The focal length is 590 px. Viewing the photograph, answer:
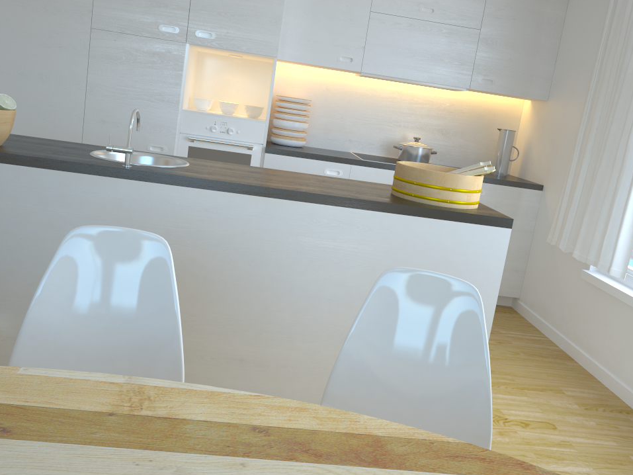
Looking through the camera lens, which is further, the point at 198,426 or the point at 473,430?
the point at 473,430

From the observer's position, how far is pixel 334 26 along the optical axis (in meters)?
3.98

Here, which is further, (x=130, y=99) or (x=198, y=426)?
(x=130, y=99)

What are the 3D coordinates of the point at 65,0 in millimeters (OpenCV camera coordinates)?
(-1584, -1497, 3608)

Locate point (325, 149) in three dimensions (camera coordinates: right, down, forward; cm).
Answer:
(7, -69, 456)

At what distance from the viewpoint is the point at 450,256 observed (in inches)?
91.8

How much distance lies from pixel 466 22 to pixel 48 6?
2.79 meters

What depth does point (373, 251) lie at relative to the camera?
2.30 meters

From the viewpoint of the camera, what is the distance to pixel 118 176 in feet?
7.02

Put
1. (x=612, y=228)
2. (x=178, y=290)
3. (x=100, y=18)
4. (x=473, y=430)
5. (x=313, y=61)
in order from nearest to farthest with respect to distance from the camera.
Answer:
(x=473, y=430)
(x=178, y=290)
(x=612, y=228)
(x=100, y=18)
(x=313, y=61)

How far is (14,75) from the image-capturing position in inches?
145

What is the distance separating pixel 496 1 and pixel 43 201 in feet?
11.0

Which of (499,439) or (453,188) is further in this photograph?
(499,439)

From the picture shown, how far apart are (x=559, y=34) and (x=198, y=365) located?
11.4 feet

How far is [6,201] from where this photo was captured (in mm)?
2122

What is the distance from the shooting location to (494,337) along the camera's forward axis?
3.76 meters

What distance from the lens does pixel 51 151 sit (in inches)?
90.1

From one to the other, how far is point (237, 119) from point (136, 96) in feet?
2.19

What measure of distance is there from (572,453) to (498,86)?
8.54ft

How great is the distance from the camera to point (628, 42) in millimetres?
3210

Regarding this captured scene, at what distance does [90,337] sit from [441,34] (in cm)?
340

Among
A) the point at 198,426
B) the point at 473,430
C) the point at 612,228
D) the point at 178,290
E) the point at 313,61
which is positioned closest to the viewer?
the point at 198,426

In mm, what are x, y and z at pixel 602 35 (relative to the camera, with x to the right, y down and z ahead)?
(1739, -1226, 3498)
